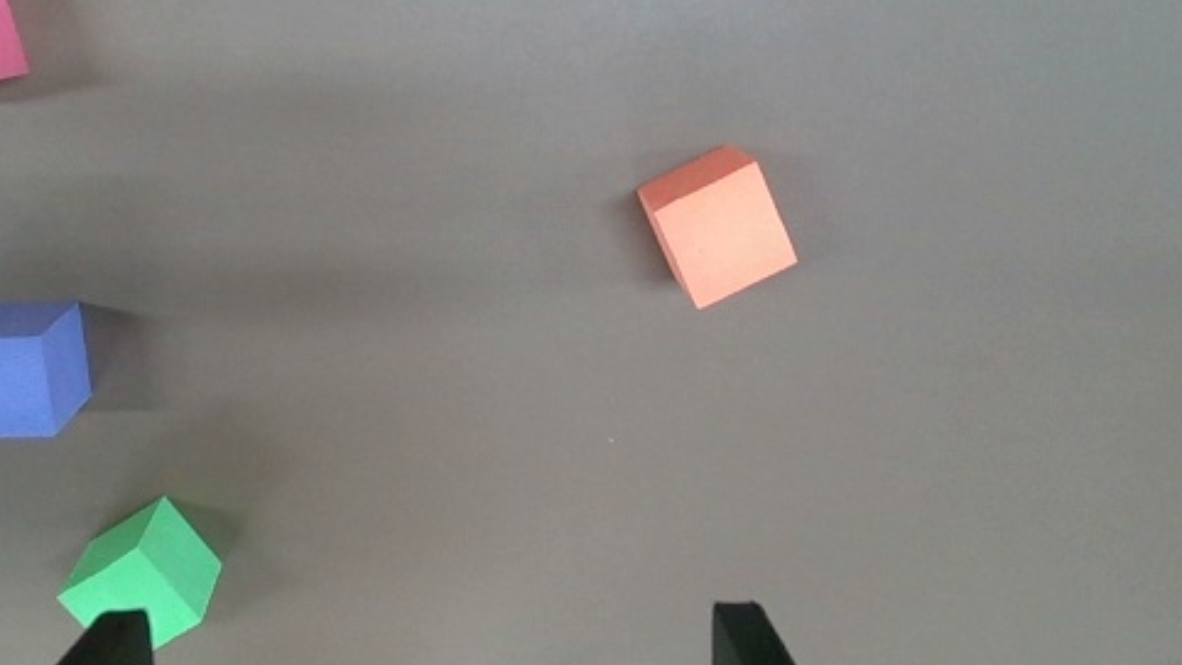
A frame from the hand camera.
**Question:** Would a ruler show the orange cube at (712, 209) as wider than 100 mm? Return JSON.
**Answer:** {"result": false}

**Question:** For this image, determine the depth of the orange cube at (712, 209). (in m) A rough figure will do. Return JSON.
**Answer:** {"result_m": 0.50}

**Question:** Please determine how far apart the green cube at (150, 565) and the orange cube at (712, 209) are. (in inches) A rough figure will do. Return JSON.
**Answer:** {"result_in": 15}

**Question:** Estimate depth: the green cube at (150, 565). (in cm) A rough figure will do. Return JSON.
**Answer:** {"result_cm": 54}

